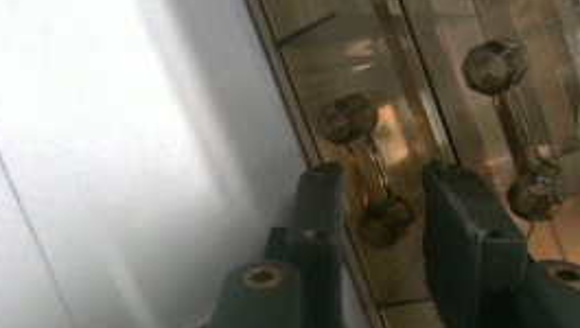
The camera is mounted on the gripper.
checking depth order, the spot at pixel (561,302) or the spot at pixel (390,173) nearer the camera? Looks like the spot at pixel (561,302).
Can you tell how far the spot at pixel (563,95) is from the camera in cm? Estimated at 8.4 centimetres.
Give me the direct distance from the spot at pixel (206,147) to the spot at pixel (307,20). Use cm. Close to 3.9 centimetres.
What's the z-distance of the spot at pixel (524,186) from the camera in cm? Somewhere near 8.3 centimetres.
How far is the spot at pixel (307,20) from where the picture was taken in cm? Depth: 11.2 centimetres.
